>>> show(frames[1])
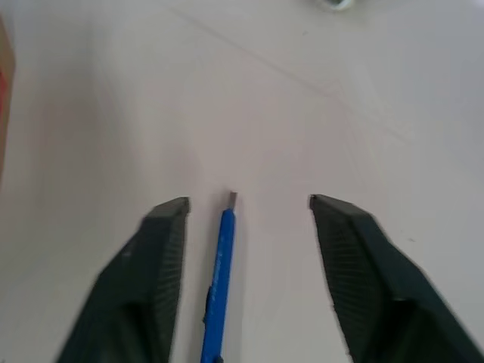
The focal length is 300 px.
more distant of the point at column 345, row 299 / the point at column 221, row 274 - The point at column 221, row 274.
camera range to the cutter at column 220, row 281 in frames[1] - 165 mm.
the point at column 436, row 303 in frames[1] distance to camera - 61 mm.
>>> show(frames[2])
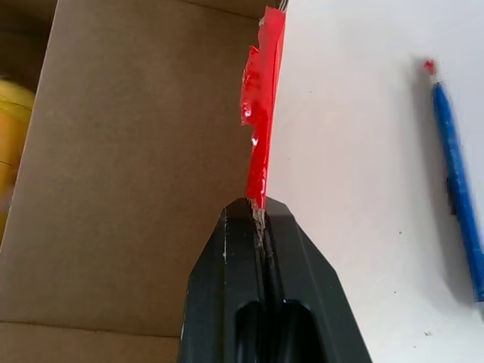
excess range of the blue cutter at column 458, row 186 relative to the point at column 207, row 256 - 109 mm.
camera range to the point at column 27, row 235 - 133 mm.
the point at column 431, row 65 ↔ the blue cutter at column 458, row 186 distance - 81 mm.
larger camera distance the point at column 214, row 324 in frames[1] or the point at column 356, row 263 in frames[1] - The point at column 214, row 324 in frames[1].
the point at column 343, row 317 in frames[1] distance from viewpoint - 75 mm.
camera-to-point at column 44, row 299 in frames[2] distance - 130 mm.
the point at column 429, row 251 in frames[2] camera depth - 176 mm.
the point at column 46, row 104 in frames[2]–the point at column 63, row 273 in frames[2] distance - 80 mm.
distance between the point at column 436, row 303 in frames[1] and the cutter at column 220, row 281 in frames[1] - 119 mm.
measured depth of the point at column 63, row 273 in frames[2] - 132 mm.
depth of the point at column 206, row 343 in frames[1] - 151 mm.
